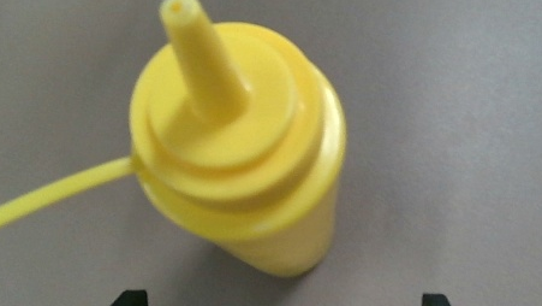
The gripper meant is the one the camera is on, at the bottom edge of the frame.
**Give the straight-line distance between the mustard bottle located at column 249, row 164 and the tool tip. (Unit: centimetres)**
9.4 cm

